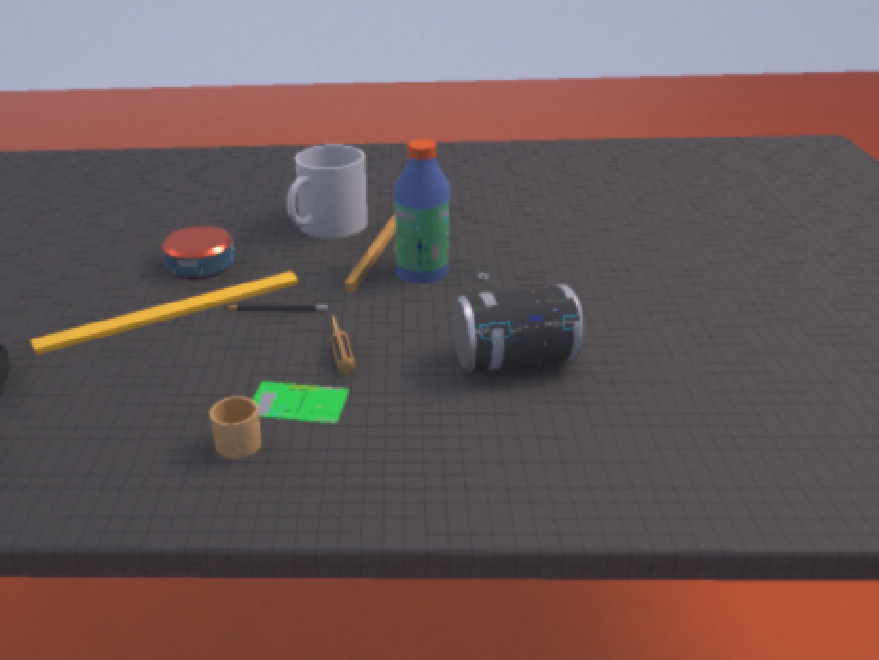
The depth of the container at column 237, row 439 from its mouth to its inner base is 0.028 meters.
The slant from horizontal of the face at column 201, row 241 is 1 deg.
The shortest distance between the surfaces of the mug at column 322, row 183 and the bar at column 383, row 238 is 0.033 meters.
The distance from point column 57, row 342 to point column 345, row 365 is 0.310 meters.
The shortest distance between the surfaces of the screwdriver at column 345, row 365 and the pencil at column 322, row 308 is 0.027 meters.
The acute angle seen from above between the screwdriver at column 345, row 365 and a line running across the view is 76 deg.
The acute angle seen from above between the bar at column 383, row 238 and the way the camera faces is 13 deg.
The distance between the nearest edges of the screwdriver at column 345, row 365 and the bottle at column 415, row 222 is 0.125 meters.
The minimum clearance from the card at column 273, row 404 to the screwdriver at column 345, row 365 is 0.020 meters.
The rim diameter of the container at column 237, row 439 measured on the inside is 0.037 meters.
